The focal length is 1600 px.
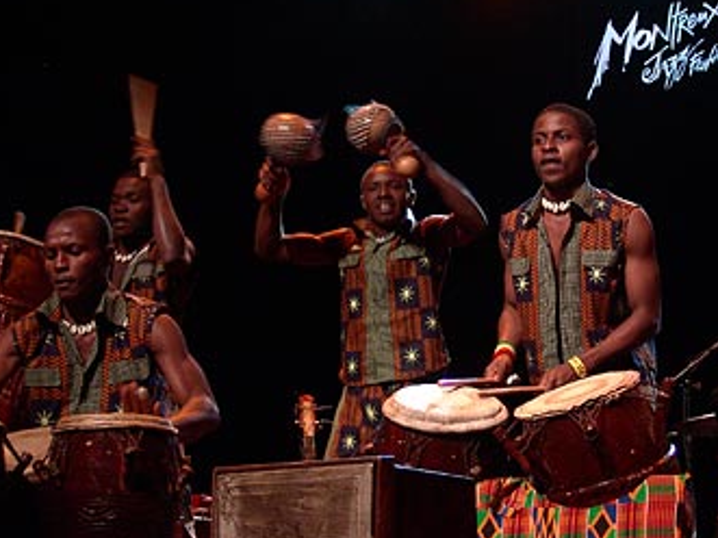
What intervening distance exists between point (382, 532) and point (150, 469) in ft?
2.42

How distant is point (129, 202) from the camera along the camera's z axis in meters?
7.12

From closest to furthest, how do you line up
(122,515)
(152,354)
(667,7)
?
(122,515), (152,354), (667,7)

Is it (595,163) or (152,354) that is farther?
(595,163)

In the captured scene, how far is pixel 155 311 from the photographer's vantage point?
5.85 meters

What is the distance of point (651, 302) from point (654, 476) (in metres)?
0.63

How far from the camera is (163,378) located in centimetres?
585

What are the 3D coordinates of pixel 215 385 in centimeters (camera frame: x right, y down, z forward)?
(-100, 81, 1120)

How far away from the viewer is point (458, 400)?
217 inches

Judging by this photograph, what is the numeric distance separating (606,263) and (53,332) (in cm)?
205

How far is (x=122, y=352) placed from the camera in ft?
19.0

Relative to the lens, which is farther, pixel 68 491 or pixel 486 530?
pixel 486 530

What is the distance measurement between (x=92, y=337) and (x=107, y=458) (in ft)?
3.34

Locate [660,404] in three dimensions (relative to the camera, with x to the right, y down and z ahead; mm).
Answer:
(1052, 473, 5523)

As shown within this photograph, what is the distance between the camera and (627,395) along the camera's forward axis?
527cm

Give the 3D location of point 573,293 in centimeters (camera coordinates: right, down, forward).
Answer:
(79, 9, 586)

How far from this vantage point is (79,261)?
574 centimetres

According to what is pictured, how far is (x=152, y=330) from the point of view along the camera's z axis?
5775 mm

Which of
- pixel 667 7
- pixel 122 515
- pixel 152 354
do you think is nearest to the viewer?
pixel 122 515

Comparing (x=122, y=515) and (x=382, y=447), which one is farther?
(x=382, y=447)

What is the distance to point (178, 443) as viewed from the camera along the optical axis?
203 inches

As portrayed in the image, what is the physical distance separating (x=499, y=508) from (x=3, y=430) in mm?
1926

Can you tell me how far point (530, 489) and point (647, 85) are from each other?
4441mm
